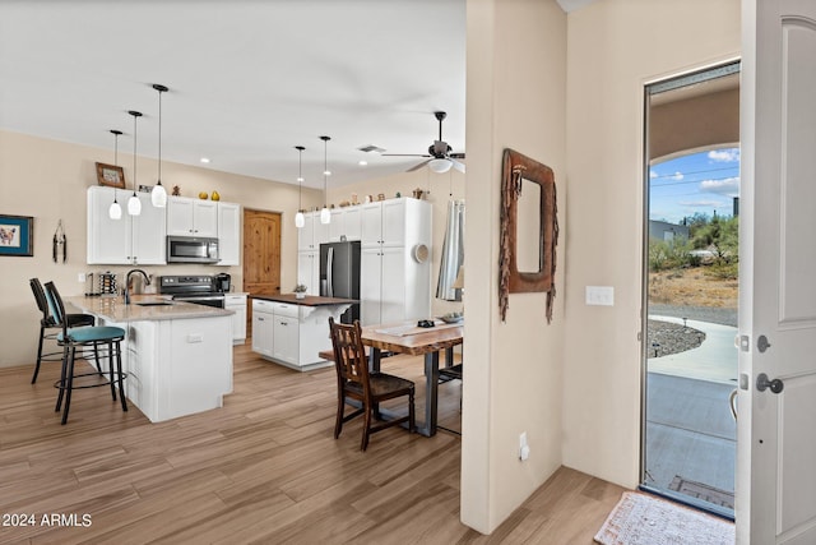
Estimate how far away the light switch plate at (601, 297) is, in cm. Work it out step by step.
Edge pixels: (584, 296), (614, 296)
True size ≈ 17.1 cm
Size in the image = 614 − 584 = 30 px
Focal length ≈ 400 px
Distance = focal length × true size / size in the image = 400 × 17.1 / 30 = 228.0 cm
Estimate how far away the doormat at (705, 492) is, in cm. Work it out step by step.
Edge pixels: (671, 481), (734, 501)
True size ≈ 35.2 cm
Size in the image = √((734 − 671)² + (501 − 481)²) = 66 px
Distance = focal length × true size / size in the image = 400 × 35.2 / 66 = 213.3 cm
